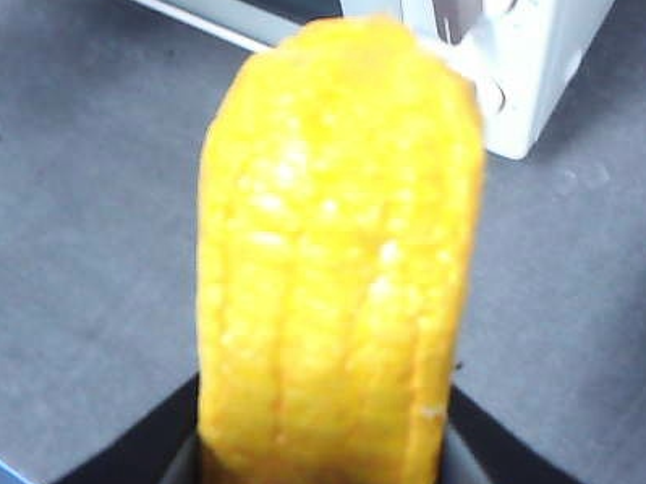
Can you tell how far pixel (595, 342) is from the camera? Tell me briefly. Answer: Maybe 14.4 inches.
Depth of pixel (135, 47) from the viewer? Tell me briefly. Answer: About 18.8 inches from the camera.
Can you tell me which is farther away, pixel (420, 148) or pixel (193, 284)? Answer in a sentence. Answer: The farther one is pixel (193, 284).
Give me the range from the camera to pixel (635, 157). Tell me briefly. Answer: Estimated at 15.6 inches.
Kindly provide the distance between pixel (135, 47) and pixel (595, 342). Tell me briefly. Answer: About 13.1 inches apart.
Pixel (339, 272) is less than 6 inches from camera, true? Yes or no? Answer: yes
